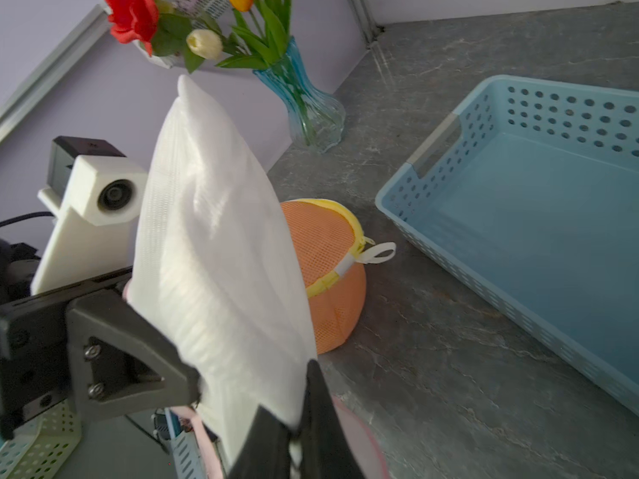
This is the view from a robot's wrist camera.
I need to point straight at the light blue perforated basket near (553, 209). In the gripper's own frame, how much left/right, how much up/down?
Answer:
The gripper should go 28.2 cm right and 4.7 cm down.
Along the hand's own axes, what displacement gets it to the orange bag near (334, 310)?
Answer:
In the end effector's own frame, reaching the orange bag near (334, 310) takes a move of 4.6 cm right, 14.9 cm down and 18.5 cm forward.
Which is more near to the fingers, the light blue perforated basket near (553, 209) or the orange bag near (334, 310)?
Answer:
The nearer one: the orange bag.
